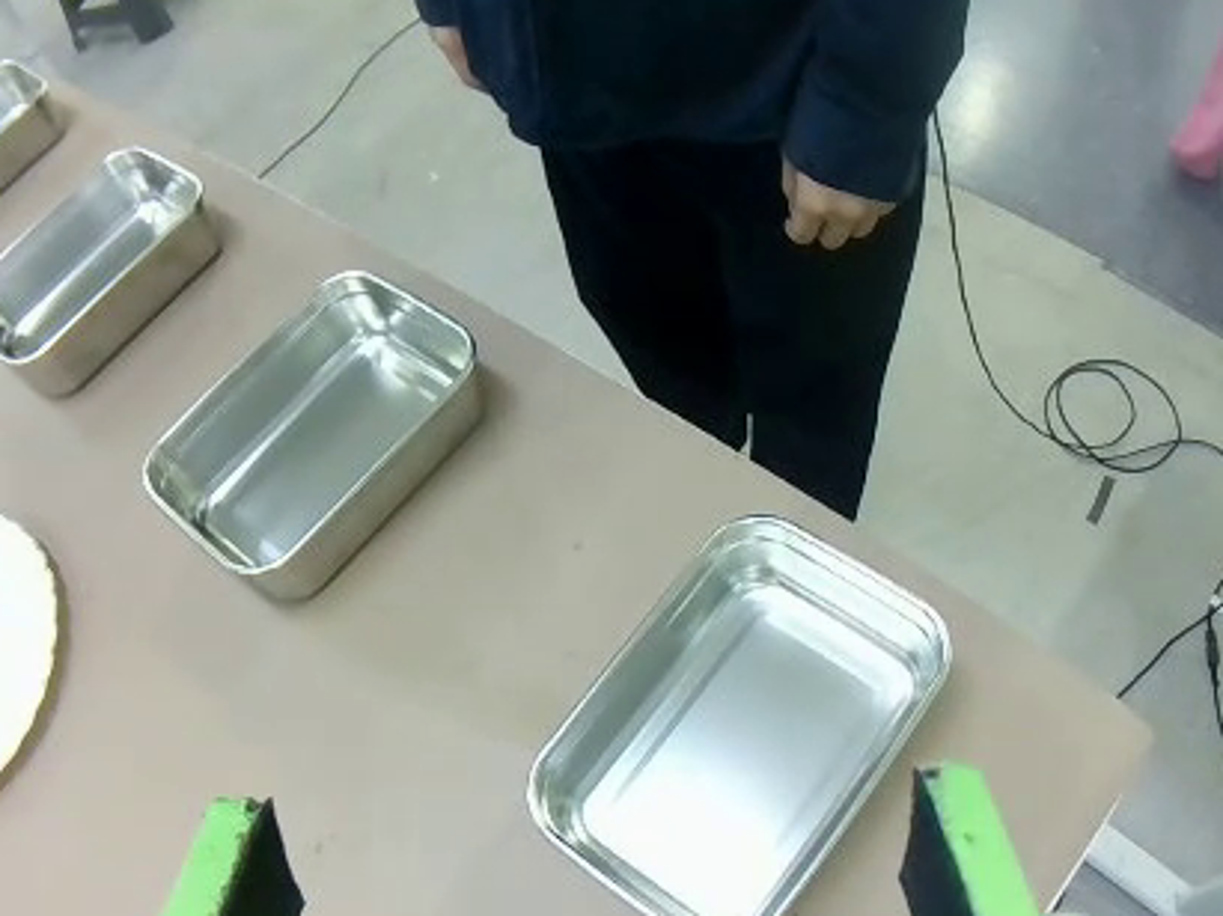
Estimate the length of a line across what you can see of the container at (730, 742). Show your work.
Physical span ≈ 18.4 cm
Opposite edges: (619, 890), (862, 567)
Span in pixels = sqrt((862 - 619)^2 + (890 - 567)^2) = 404 px
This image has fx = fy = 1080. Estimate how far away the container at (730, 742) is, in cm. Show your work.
Depth = focal length * physical span / span in pixels = 1080 * 18.4 / 404 = 49.2 cm
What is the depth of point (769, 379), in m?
1.055
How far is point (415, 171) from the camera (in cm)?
201.3
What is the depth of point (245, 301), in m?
0.691
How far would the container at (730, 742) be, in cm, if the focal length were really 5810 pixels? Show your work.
Depth = focal length * physical span / span in pixels = 5810 * 18.4 / 404 = 264.6 cm
